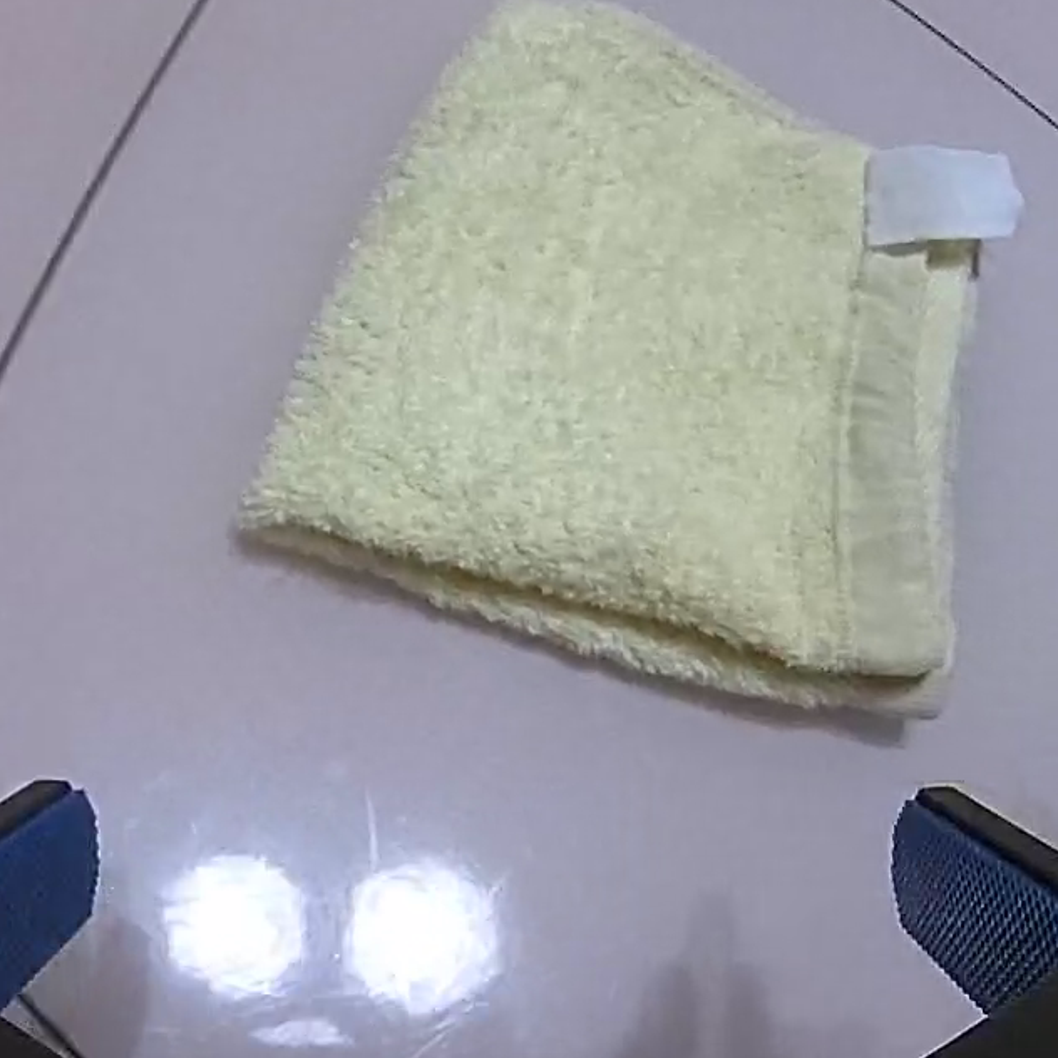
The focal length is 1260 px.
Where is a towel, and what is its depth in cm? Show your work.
Pixel: (615, 395)
Endpoints: (354, 243), (948, 464)
Span in pixels = √((948 − 354)² + (464 − 243)²) = 634 px
Real span ≈ 13.2 cm
Depth = focal length × real span / span in pixels = 1260 × 13.2 / 634 = 26.2 cm
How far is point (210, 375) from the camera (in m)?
0.253
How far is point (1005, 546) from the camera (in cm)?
26.9
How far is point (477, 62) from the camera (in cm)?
27.7
